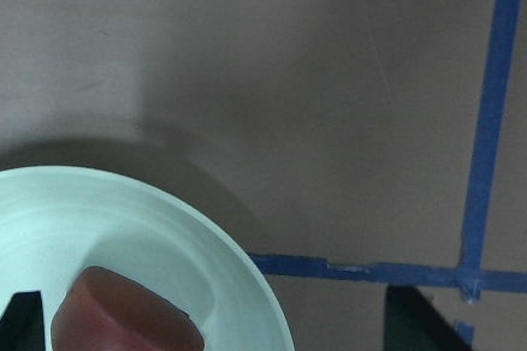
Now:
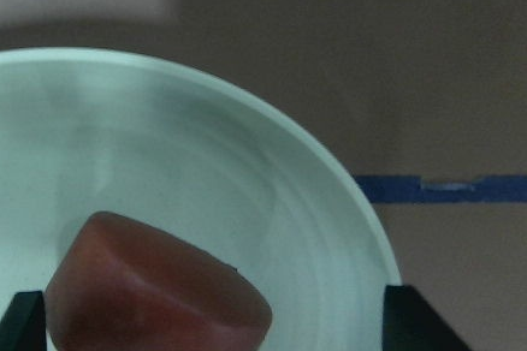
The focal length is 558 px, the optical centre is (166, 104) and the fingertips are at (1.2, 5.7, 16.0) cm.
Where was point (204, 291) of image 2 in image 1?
[152, 327]
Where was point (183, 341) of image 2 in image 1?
out of view
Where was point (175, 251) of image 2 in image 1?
[137, 298]
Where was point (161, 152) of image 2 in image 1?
[136, 229]
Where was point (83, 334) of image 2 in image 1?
[72, 348]
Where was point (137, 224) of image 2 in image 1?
[117, 276]
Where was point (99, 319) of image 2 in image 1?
[81, 339]
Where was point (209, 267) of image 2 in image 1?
[161, 310]
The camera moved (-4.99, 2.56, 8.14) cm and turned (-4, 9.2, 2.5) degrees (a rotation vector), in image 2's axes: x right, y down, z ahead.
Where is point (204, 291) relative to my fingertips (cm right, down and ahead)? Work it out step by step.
Same point in image 1: (152, 327)
Lens distortion: small
Corrected for the turn = (152, 327) rotated by (4, -9.2, -2.5) degrees = (72, 288)
Disparity in x = 72 - 204 = -132 px
Pixels from centre = 72 - 166 = -94 px
Depth = (focal length * move right - pixels from centre * move ahead) / disparity = (558 * (-4.99) - (-94) * 8.14) / (-132) = (-2784.42 - (-765.16)) / (-132) = -2019.26 / (-132) = 15.3 cm
Right of the camera = (x - centre x) * depth / focal length = (204 - 166) * 15.3 / 558 = 1.0 cm
Down from the camera = (y - centre y) * depth / focal length = (291 - 104) * 15.3 / 558 = 5.1 cm
From the fingertips = (right, down, depth) - fingertips = (1.0, 5.1, 15.3) - (1.2, 5.7, 16.0) = (-0.2, -0.6, -0.7) cm
Between the fingers? yes
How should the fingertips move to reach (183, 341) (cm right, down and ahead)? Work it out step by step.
Same point in image 1: out of view, so can't triangulate
Depth ≈ 14.1 cm
Right of the camera = (x - centre x) * depth / focal length = (183 - 166) * 14.1 / 558 = 0.4 cm
Down from the camera = (y - centre y) * depth / focal length = (341 - 104) * 14.1 / 558 = 6.0 cm
From the fingertips = (right, down, depth) - fingertips = (0.4, 6.0, 14.1) - (1.2, 5.7, 16.0) = (-0.8, 0.3, -1.9) cm
Between the fingers? yes
